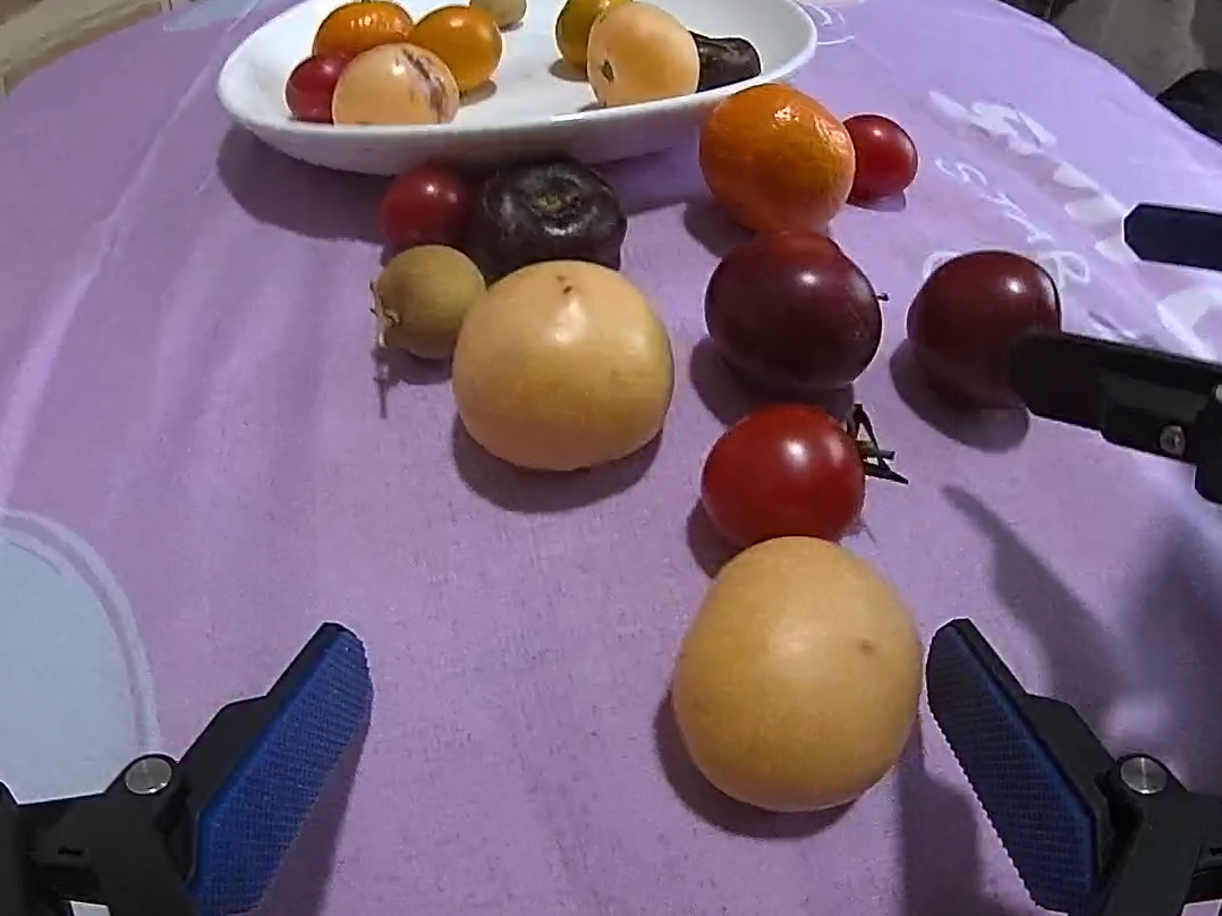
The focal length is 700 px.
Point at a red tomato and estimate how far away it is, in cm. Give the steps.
Position in the image: (782, 474)
Opposite edges: (700, 480), (863, 468)
Size in pixels = sqrt((863 - 700)**2 + (480 - 468)**2) = 163 px
Actual size ~ 3.1 cm
Distance = focal length * actual size / size in pixels = 700 * 3.1 / 163 = 13.3 cm
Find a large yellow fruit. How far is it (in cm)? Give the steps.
Position in the image: (563, 363)
Opposite edges: (452, 378), (673, 354)
Size in pixels = sqrt((673 - 452)**2 + (378 - 354)**2) = 222 px
Actual size ~ 4.4 cm
Distance = focal length * actual size / size in pixels = 700 * 4.4 / 222 = 13.9 cm
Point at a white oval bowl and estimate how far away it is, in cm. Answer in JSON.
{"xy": [533, 142], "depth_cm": 18.5}
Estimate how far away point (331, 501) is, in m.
0.14
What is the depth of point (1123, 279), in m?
0.22
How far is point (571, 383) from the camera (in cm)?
12.8
